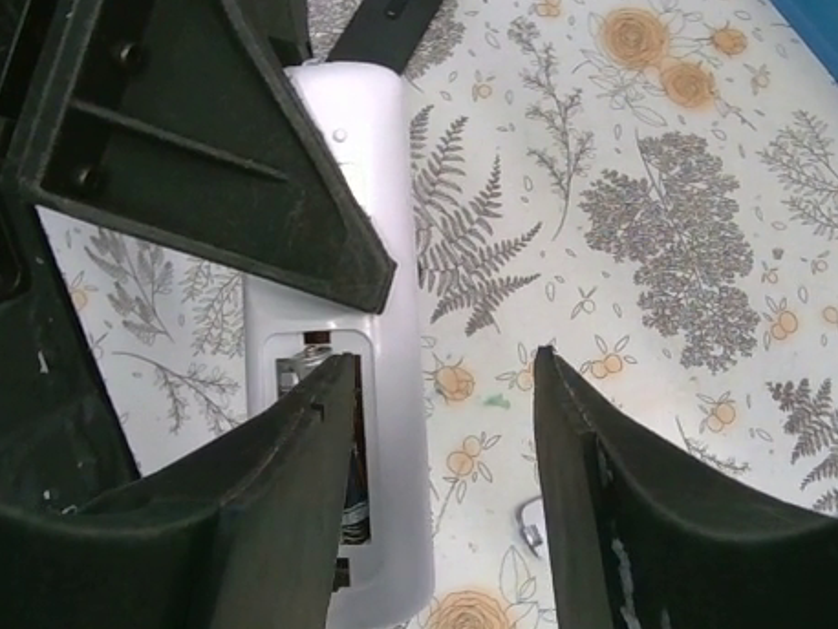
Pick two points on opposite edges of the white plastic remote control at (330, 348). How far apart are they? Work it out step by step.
Actual size ≈ 4.2 cm
Edge pixels: (248, 353), (419, 343)
Apparent size = √((419 − 248)² + (353 − 343)²) = 171 px
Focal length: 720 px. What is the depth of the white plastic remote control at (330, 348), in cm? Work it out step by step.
Distance from the camera = focal length × actual size / apparent size = 720 × 4.2 / 171 = 17.7 cm
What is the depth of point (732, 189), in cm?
38.8
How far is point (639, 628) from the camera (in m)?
0.066
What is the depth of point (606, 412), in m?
0.110
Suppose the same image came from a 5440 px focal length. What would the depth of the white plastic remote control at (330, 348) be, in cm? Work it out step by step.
Distance from the camera = focal length × actual size / apparent size = 5440 × 4.2 / 171 = 133.6 cm
